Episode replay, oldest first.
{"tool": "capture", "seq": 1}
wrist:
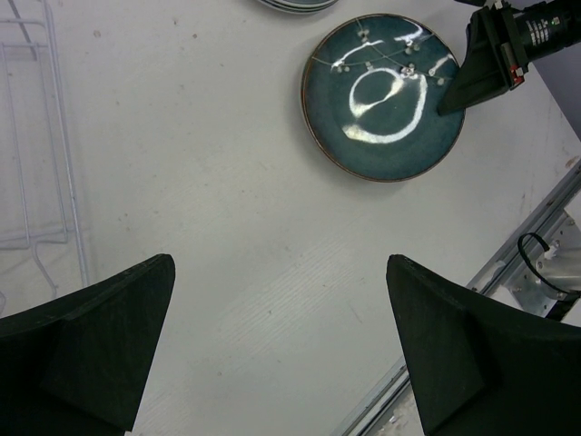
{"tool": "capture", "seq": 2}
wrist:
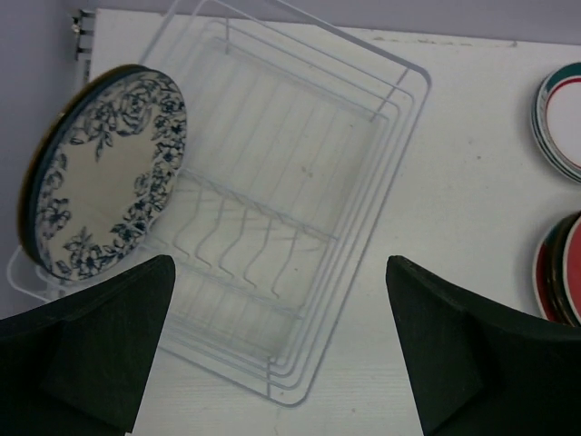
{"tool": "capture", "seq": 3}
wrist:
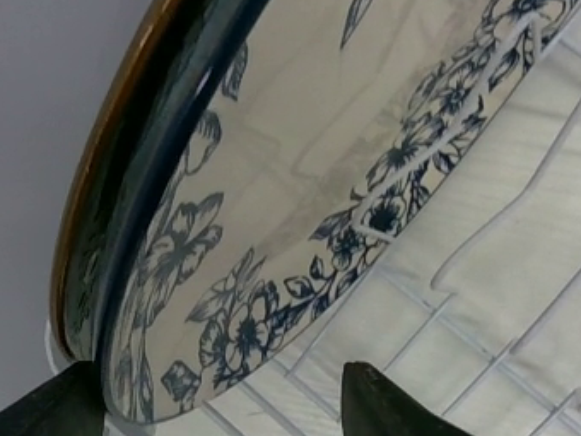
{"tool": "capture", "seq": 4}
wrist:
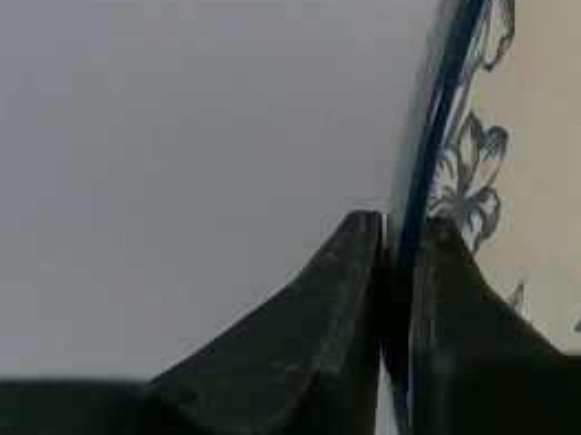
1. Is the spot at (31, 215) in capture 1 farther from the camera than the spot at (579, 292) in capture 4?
Yes
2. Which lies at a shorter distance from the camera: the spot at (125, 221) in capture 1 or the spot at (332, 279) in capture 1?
The spot at (125, 221) in capture 1
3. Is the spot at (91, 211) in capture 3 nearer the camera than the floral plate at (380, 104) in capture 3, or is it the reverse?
The spot at (91, 211) in capture 3
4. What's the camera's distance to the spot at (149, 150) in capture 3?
3.6 inches
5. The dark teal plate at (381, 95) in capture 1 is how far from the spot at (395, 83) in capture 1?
1.2 inches
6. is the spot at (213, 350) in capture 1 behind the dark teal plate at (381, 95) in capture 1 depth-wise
No
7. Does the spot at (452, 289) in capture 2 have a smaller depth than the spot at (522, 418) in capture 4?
No
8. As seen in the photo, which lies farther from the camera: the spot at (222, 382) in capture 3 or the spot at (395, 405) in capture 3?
The spot at (222, 382) in capture 3
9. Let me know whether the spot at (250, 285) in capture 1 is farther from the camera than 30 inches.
No
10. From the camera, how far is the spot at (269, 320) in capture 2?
17.7 inches
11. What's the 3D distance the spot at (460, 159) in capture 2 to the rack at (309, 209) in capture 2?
9.5 inches
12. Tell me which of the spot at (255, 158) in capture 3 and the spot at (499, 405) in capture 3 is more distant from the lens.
The spot at (499, 405) in capture 3
